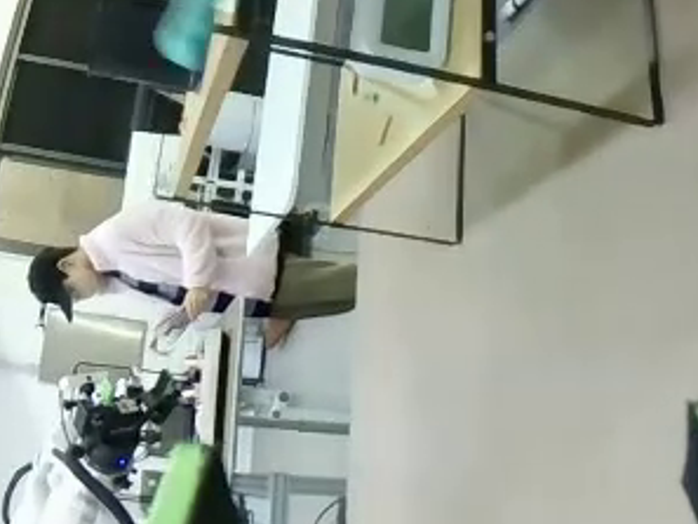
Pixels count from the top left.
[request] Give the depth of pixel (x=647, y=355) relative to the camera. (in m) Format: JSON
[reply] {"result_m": 0.745}
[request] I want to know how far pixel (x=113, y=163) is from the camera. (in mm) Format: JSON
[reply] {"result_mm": 4889}
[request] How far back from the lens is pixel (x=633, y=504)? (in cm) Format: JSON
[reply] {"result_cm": 73.1}
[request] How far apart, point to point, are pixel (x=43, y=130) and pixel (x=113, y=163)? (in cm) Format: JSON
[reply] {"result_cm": 48.0}
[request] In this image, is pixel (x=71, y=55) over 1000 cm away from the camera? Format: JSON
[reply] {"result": false}
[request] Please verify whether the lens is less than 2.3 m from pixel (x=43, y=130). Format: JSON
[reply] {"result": false}
